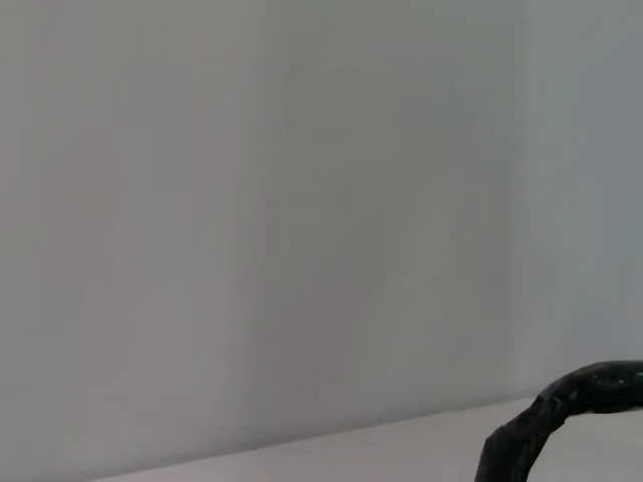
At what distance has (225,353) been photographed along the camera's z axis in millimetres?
475

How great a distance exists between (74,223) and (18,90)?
3.50 inches

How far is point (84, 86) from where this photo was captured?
1.307 ft

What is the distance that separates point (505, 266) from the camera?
59.1 cm

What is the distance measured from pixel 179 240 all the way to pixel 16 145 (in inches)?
4.78

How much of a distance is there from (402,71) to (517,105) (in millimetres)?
131

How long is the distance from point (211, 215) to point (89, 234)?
8.5 cm

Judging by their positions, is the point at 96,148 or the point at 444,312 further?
the point at 444,312

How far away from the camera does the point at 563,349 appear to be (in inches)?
25.10

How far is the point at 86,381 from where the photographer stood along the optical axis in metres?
0.43

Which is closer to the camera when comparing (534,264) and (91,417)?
(91,417)

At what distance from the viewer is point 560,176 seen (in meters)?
0.60

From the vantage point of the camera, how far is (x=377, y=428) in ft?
1.73

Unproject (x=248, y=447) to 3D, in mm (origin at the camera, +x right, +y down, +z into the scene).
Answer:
(-53, 163, 492)

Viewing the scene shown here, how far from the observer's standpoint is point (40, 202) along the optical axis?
1.305ft

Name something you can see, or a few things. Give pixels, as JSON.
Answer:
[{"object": "handle", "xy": [564, 413]}]

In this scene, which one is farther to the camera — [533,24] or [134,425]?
[533,24]

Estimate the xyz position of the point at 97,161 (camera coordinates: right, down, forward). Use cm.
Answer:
(-14.4, -5.5, 41.0)
